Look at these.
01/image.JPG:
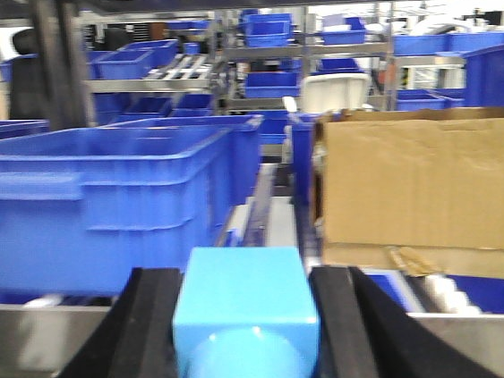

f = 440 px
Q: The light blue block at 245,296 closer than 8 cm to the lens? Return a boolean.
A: False
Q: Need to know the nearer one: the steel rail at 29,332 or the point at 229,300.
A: The point at 229,300.
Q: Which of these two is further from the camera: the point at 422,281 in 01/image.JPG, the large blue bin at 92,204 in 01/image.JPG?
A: The point at 422,281 in 01/image.JPG.
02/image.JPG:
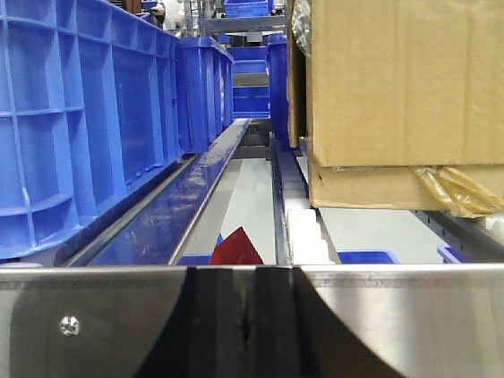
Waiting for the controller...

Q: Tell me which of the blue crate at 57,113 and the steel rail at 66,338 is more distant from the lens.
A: The blue crate.
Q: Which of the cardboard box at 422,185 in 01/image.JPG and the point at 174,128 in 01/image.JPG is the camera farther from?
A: The point at 174,128 in 01/image.JPG.
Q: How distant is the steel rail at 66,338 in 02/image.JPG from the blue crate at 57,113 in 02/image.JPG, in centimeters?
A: About 15.0 cm.
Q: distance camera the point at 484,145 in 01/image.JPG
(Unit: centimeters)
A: About 49.8 cm.
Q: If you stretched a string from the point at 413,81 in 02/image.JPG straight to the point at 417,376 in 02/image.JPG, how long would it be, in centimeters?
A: About 21.4 cm.
